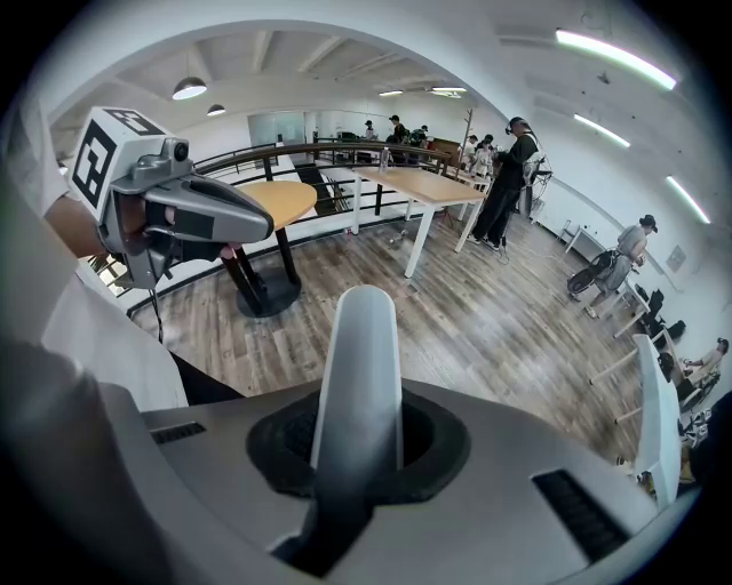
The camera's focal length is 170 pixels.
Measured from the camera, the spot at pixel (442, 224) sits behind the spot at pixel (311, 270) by 0.87 m.
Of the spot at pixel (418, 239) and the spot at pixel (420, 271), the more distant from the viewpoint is the spot at pixel (420, 271).
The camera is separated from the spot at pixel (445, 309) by 1.36 m.
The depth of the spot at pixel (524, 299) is 1.49 m.
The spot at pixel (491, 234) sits 2.05 m from the camera.
